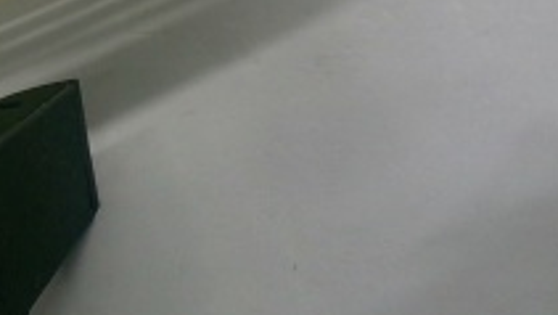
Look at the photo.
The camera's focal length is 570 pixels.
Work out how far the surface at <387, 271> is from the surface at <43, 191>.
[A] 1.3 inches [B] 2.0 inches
B
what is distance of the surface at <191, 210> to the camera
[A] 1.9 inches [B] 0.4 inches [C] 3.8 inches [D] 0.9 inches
C
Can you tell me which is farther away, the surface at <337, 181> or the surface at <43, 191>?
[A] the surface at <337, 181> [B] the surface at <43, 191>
A
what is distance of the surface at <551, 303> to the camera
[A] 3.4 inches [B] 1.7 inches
A
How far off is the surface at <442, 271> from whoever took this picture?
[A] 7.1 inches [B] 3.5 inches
B
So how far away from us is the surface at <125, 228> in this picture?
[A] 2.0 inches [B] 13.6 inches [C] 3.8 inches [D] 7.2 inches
C
